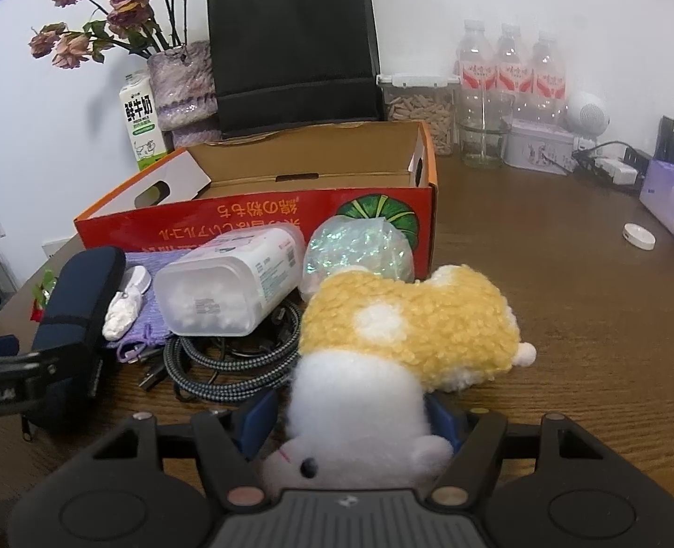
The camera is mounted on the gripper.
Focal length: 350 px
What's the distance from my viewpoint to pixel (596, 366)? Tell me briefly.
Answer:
Seen from the camera, pixel (596, 366) lies at a depth of 6.4in.
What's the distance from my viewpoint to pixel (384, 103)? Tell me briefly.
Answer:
Seen from the camera, pixel (384, 103) lies at a depth of 18.6in.
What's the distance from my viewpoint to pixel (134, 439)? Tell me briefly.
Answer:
Seen from the camera, pixel (134, 439) lies at a depth of 2.9in.
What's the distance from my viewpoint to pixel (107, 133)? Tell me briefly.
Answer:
Seen from the camera, pixel (107, 133) lies at a depth of 27.2in.
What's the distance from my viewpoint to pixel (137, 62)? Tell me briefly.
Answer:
Seen from the camera, pixel (137, 62) lies at a depth of 22.7in.
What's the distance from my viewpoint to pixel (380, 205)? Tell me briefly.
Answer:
Seen from the camera, pixel (380, 205) lies at a depth of 8.5in.
